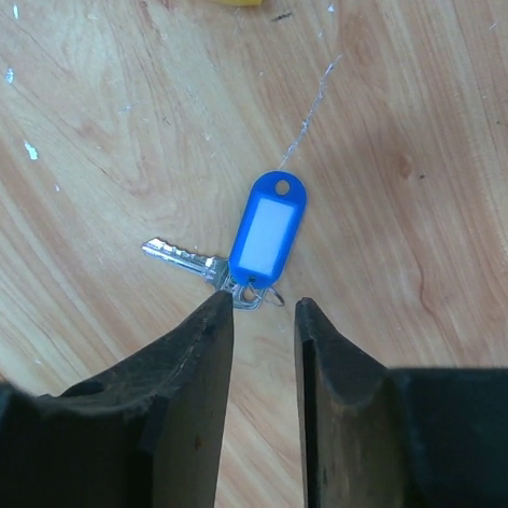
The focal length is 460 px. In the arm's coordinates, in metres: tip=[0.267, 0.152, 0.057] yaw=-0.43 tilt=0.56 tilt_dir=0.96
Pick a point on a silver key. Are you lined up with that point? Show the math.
Silver key: pixel (207, 266)
Spot straight below the gripper: (256, 262)
Gap right in the picture ≈ -0.019 m
Gap up in the picture ≈ -0.003 m
Picture right, in the arm's axes = (cos(yaw), sin(yaw)) = (cos(-0.43), sin(-0.43)) = (0.909, -0.417)
Picture up, in the arm's axes = (-sin(yaw), cos(yaw)) = (0.417, 0.909)
Move = gap right * picture right + gap up * picture up = -0.019 * (0.909, -0.417) + (-0.003) * (0.417, 0.909) = (-0.019, 0.005) m
New position = tip + move = (0.267, 0.152) + (-0.019, 0.005) = (0.248, 0.157) m
Length of the move = sqrt((-0.019)^2 + 0.005^2) = 0.01965 m
Lined up (within 0.02 m)? 0.01965 < 0.02, so yes
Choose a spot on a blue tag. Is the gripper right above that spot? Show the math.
Blue tag: pixel (277, 200)
Spot straight below the gripper: (256, 262)
Gap right in the picture ≈ 0.009 m
Gap up in the picture ≈ 0.024 m
Picture right, in the arm's axes = (cos(yaw), sin(yaw)) = (cos(-0.43), sin(-0.43)) = (0.909, -0.417)
Picture up, in the arm's axes = (-sin(yaw), cos(yaw)) = (0.417, 0.909)
Move = gap right * picture right + gap up * picture up = 0.009 * (0.909, -0.417) + 0.024 * (0.417, 0.909) = (0.018, 0.018) m
New position = tip + move = (0.267, 0.152) + (0.018, 0.018) = (0.285, 0.170) m
Length of the move = sqrt(0.018^2 + 0.018^2) = 0.025 m
Lined up (within 0.02 m)? 0.025 >= 0.02, so no
